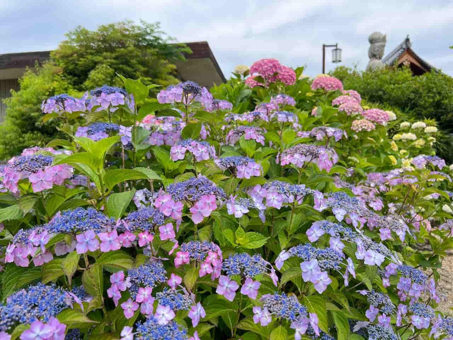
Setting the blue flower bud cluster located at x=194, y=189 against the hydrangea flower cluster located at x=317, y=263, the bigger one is the hydrangea flower cluster.
